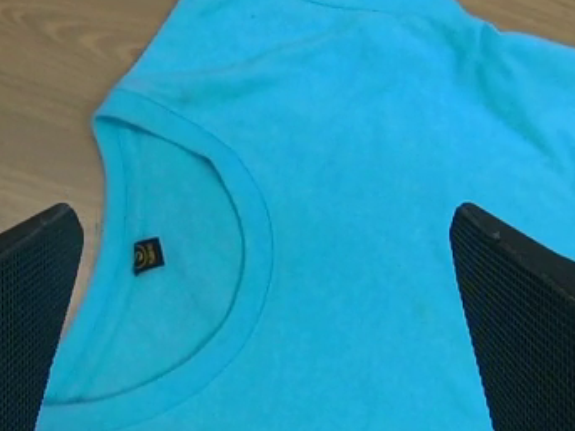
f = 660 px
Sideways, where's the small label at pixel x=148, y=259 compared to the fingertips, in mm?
Left 70 millimetres.
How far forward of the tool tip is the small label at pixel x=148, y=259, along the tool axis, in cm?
9.7 centimetres.
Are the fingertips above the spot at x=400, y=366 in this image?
Yes.
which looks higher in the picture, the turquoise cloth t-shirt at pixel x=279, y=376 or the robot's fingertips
The robot's fingertips.
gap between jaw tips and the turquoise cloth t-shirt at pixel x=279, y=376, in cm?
23.2 centimetres.
